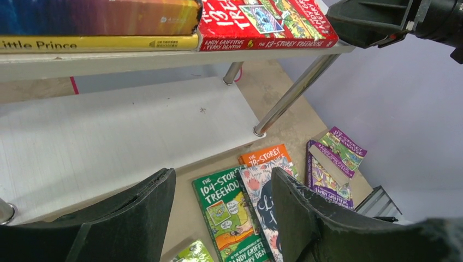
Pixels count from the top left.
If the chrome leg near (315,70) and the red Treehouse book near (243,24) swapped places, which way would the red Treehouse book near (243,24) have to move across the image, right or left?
Right
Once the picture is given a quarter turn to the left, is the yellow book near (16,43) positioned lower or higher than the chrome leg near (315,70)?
Lower
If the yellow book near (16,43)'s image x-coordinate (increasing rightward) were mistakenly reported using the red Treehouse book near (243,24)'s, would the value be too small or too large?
Too large
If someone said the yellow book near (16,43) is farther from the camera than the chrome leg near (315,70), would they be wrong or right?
Wrong
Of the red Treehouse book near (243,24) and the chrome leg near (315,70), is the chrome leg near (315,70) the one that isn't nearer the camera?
Yes
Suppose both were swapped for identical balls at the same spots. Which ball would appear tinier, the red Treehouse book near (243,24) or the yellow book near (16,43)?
The red Treehouse book
